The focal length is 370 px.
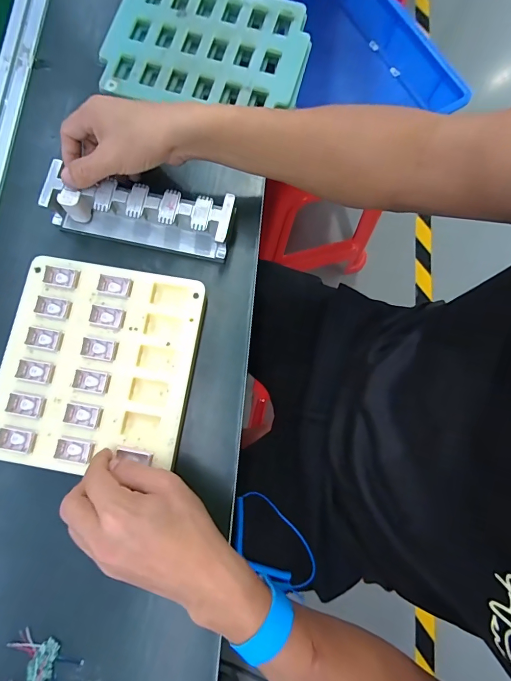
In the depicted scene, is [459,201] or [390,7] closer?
[459,201]

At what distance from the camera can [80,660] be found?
0.314 m

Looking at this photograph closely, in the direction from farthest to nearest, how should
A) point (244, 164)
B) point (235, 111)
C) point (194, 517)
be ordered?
1. point (244, 164)
2. point (235, 111)
3. point (194, 517)

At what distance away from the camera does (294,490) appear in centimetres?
42.9

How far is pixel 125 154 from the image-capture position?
319 millimetres

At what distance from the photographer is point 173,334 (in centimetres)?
35.0

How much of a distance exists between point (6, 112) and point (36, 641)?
0.561 m

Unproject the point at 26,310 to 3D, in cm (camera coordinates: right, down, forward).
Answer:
(-22.4, -2.9, 34.2)

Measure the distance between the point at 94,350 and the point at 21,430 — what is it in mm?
97

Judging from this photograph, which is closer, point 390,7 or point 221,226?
point 221,226

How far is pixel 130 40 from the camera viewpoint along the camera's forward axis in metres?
0.418

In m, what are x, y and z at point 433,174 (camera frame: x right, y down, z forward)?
(0.145, -0.136, 0.309)

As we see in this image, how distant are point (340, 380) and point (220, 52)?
417 millimetres

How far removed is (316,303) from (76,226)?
31.4 centimetres

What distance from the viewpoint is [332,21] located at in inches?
29.00

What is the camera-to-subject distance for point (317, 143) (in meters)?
0.318

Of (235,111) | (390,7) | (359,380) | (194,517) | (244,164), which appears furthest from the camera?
(390,7)

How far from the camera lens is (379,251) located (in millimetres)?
1125

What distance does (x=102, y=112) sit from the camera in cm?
31.8

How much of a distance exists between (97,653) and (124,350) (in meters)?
0.268

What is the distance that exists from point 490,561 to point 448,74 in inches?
29.70

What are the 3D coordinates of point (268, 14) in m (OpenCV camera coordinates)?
(0.014, -0.389, 0.436)

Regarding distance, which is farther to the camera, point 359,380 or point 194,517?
point 359,380
